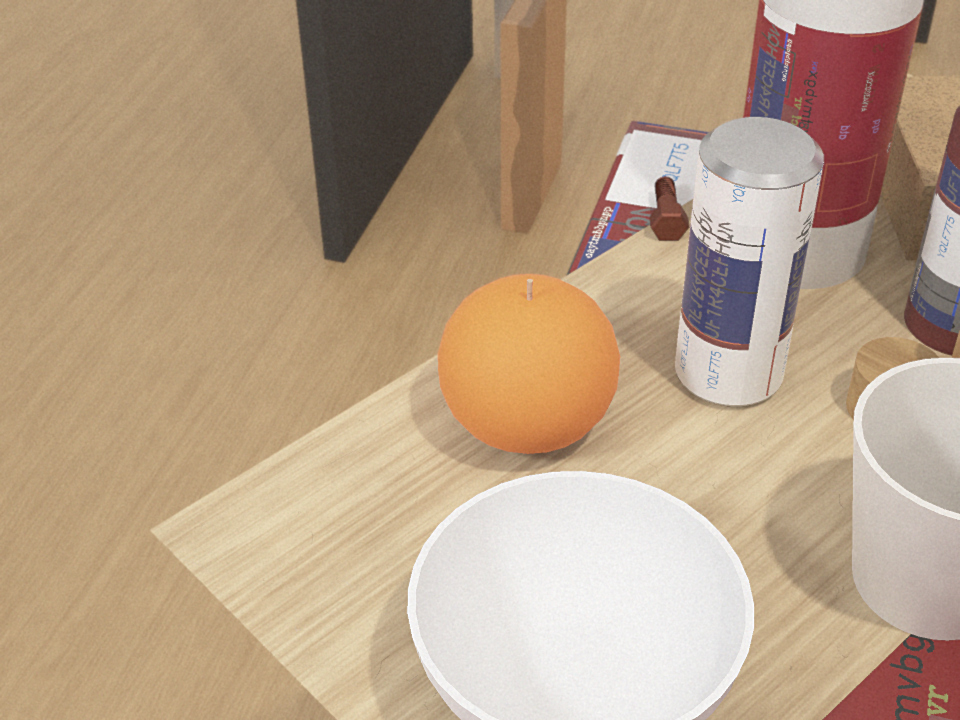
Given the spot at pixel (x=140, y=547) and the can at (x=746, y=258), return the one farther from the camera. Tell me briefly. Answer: Farther: the spot at pixel (x=140, y=547)
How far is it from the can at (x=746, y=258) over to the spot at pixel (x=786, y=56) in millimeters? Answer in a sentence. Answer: It's about 116 millimeters.
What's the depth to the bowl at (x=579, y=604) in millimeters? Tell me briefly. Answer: 565 millimeters from the camera.
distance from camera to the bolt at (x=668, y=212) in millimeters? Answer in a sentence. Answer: It's about 747 millimeters away.
